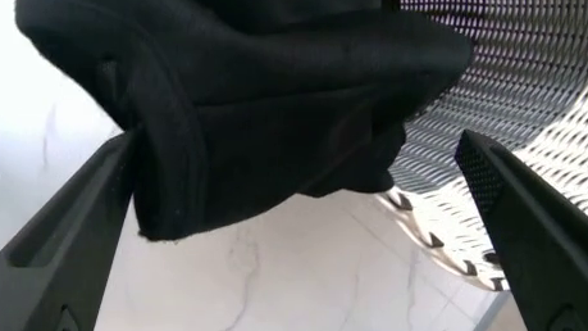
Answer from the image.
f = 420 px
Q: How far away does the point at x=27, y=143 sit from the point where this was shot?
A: 51.4 cm
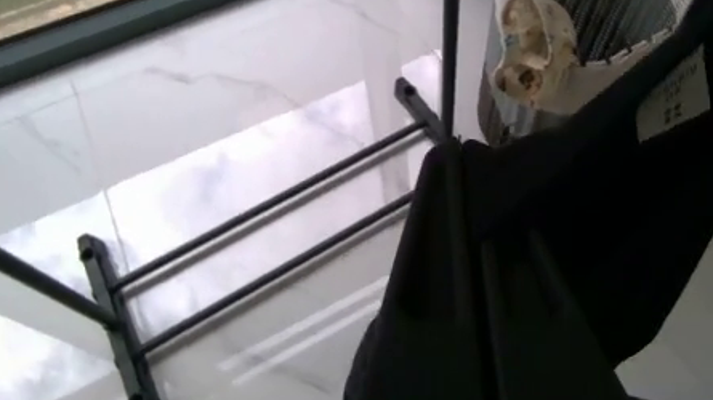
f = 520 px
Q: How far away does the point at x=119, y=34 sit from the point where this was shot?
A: 128.6 cm
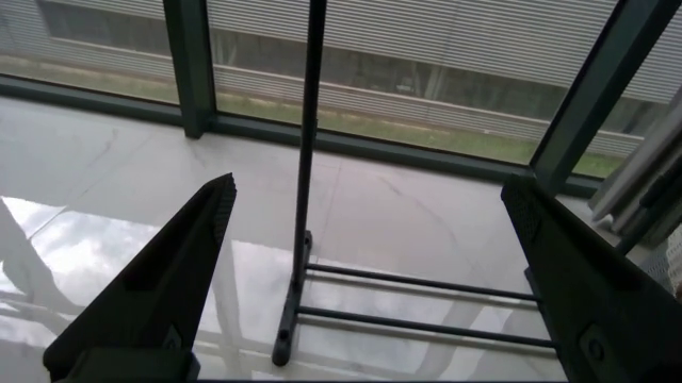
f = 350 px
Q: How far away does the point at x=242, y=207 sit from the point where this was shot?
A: 112.6 cm
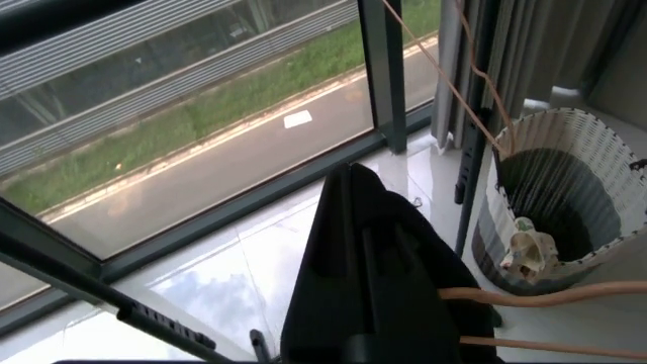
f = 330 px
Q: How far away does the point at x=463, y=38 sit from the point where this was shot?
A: 111.2 cm
